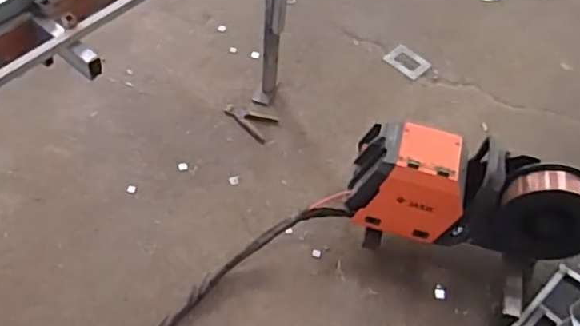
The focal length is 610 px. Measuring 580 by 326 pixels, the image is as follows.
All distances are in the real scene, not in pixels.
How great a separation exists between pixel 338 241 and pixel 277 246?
0.595 ft

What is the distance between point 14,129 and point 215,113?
2.039ft

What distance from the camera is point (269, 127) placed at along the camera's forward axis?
194.5 centimetres

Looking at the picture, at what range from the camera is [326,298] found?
5.448 ft

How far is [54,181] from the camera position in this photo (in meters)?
1.752

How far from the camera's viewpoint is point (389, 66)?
7.055 feet

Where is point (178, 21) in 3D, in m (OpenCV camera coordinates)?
(-0.394, -0.493, 2.145)

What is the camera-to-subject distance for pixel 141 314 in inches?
61.86

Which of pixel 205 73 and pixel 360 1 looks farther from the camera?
pixel 360 1

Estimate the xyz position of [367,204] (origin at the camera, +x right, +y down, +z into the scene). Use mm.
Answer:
(204, 111, 1643)

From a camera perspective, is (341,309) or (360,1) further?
(360,1)

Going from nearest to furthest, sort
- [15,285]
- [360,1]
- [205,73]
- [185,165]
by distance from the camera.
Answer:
[15,285] → [185,165] → [205,73] → [360,1]

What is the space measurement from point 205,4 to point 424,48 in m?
0.785

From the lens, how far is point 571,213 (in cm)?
150.7

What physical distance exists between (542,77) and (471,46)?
252mm

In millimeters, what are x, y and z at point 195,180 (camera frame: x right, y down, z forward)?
(-285, 55, 1827)

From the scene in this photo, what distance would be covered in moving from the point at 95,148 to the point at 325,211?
2.420 ft

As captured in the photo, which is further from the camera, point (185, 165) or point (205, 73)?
point (205, 73)

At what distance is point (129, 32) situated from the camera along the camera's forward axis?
2.095 m

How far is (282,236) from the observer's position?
174.4cm

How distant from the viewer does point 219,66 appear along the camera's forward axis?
2056 mm

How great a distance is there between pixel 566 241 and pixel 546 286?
25.7cm

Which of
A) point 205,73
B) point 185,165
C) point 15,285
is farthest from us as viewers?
point 205,73
